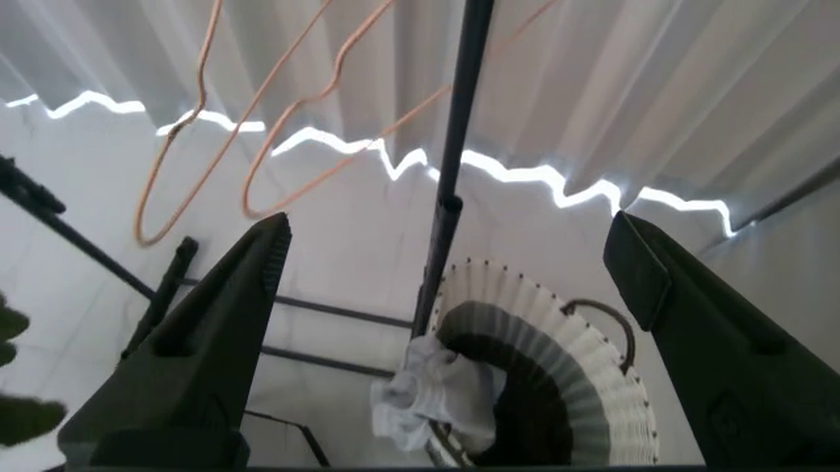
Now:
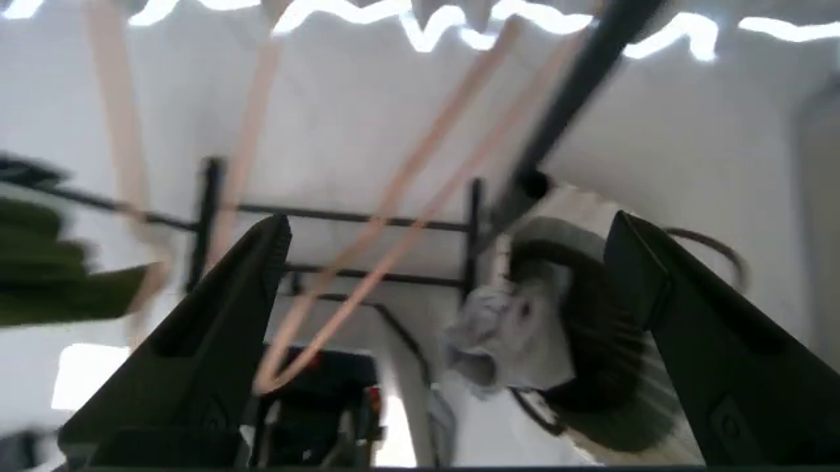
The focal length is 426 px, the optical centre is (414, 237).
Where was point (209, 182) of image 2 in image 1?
[180, 259]
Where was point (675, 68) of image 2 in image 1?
[593, 219]
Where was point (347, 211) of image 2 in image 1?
[306, 300]
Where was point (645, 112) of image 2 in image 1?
[572, 247]
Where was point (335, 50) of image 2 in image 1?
[322, 170]
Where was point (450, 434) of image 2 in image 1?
out of view
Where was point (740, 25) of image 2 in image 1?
[641, 193]
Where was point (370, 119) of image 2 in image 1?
[342, 226]
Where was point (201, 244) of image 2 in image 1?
[154, 314]
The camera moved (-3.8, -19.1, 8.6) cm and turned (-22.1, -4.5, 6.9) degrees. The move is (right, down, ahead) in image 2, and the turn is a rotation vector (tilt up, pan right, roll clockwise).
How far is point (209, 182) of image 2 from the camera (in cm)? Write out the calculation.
Same point in image 1: (180, 259)
Lens distortion: small
Corrected for the turn = (180, 259) rotated by (22.1, 4.5, -6.9) degrees = (207, 119)
Disparity in y = 119 − 182 = -63 px
Pixels from centre = 119 − 237 = -118 px
Depth = (focal length × move down − pixels from centre × move ahead) ÷ disparity = (426 × (-19.1) − (-118) × 8.6) ÷ (-63) = (-8136.6 − (-1014.8)) ÷ (-63) = -7121.8 ÷ (-63) = 113.0 cm
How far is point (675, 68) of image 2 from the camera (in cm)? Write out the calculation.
Same point in image 1: (593, 219)
Lens distortion: small
Corrected for the turn = (593, 219) rotated by (22.1, 4.5, -6.9) degrees = (642, 10)
Disparity in y = 10 − 68 = -58 px
Pixels from centre = 10 − 237 = -227 px
Depth = (focal length × move down − pixels from centre × move ahead) ÷ disparity = (426 × (-19.1) − (-227) × 8.6) ÷ (-58) = (-8136.6 − (-1952.2)) ÷ (-58) = -6184.4 ÷ (-58) = 106.6 cm
